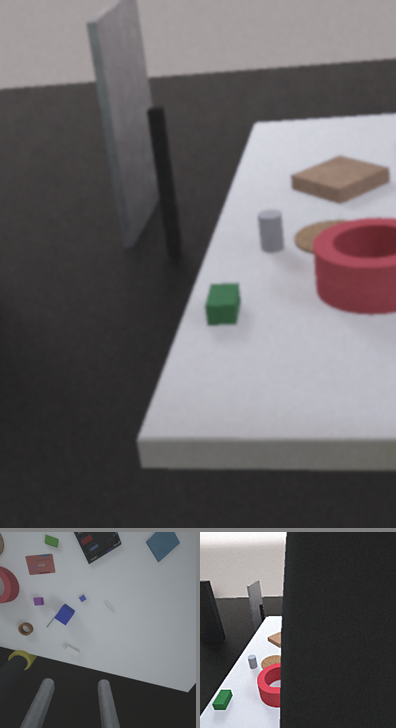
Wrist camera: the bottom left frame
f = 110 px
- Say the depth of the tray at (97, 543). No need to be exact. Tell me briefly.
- The depth of the tray at (97, 543) is 35 centimeters.
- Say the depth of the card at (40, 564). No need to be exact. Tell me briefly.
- The depth of the card at (40, 564) is 34 centimeters.
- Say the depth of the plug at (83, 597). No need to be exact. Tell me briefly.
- The depth of the plug at (83, 597) is 39 centimeters.
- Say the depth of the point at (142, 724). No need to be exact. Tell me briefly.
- The depth of the point at (142, 724) is 223 centimeters.
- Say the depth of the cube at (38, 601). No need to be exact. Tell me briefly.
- The depth of the cube at (38, 601) is 36 centimeters.
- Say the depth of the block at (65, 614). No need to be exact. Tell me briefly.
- The depth of the block at (65, 614) is 35 centimeters.
